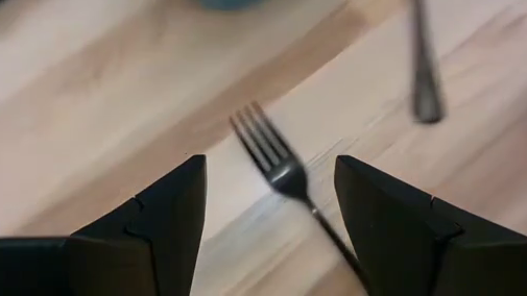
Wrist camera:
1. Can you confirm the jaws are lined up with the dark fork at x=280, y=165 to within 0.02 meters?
no
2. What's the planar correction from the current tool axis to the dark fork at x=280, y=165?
right: 0.014 meters, then down: 0.046 meters
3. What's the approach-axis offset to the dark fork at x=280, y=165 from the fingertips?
0.086 meters
